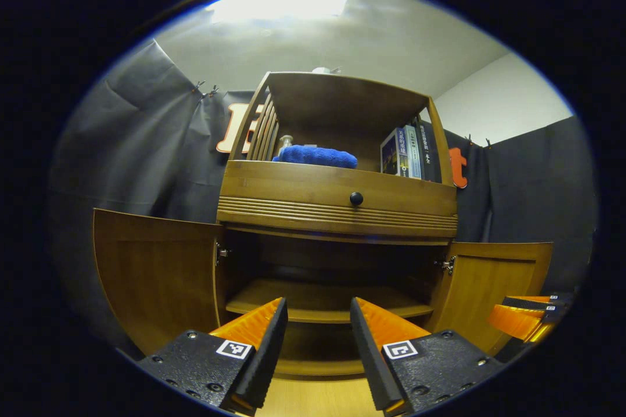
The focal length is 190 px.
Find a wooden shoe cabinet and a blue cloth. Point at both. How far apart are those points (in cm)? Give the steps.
Wooden shoe cabinet: at (336, 205), depth ≈ 35.2 cm
Blue cloth: at (315, 156), depth ≈ 38.9 cm
Difference in the image plane ≈ 12.9 cm
Depth difference = 38.9 - 35.2 = 3.7 cm
Distance = √(difference in the image plane² + depth difference²) = √(12.9² + 3.7²) = 13.4 cm
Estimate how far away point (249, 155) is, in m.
0.49
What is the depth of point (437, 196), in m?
0.37
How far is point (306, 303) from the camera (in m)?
0.43
